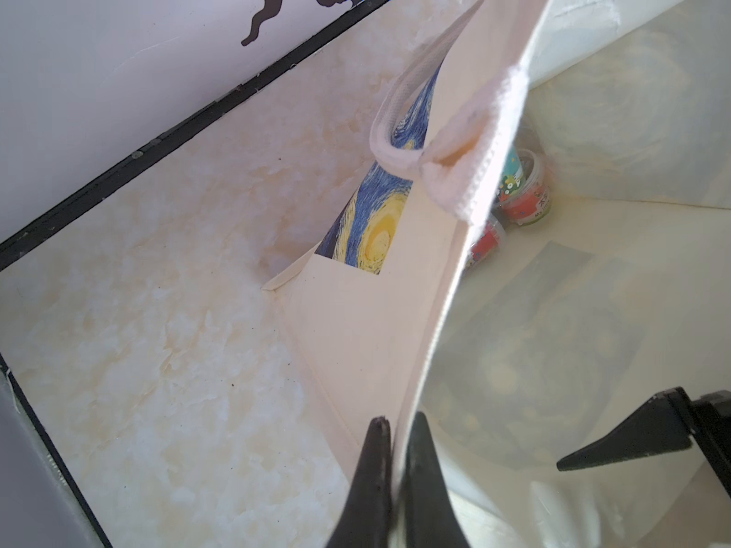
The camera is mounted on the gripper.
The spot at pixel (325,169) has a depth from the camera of 39 cm.
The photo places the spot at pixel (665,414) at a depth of 15 cm.
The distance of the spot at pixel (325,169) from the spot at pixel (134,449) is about 36 cm.
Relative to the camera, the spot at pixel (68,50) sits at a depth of 31 cm.
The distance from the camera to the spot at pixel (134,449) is 35 cm.
